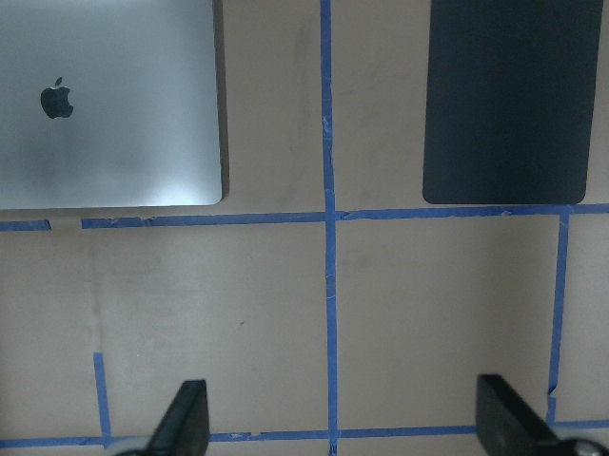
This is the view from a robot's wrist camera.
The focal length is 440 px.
**Question:** When you look at this photo, can you tell me which of the two, the surface at (580, 420) or the surface at (197, 78), is positioned farther away from the camera that took it?
**Answer:** Probably the surface at (580, 420).

**Question:** Estimate the camera's range to the surface at (458, 64). I need it in inches.
**Answer:** Maybe 16.6 inches.

**Question:** How far into the scene is the surface at (596, 51), counting from the camera? I need it in inches.
**Answer:** It's 16.6 inches away.

**Question:** If you measured straight from the surface at (95, 223) to the surface at (197, 78) with a ruler, what would you get? I need it in inches.
**Answer:** It comes to 7.0 inches.

**Question:** Where along the depth axis is the surface at (423, 53), counting from the camera? I need it in inches.
**Answer:** About 16.6 inches.

